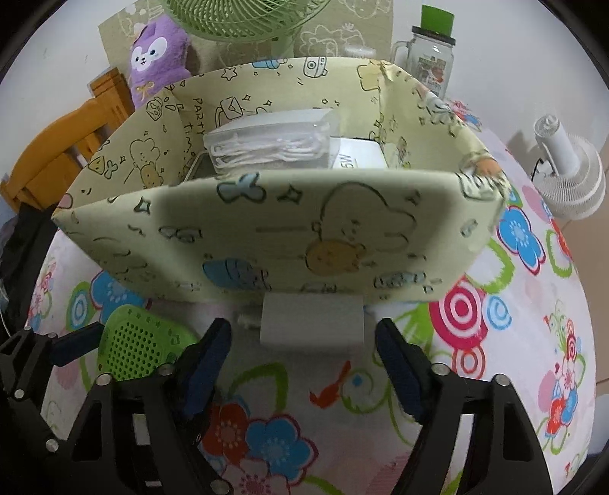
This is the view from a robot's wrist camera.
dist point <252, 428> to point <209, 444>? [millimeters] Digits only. 31
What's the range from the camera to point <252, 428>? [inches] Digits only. 4.1
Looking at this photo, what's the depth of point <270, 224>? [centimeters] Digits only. 6.3
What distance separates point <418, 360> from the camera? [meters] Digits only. 0.077
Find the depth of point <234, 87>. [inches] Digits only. 5.5
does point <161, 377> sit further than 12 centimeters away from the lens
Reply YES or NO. NO
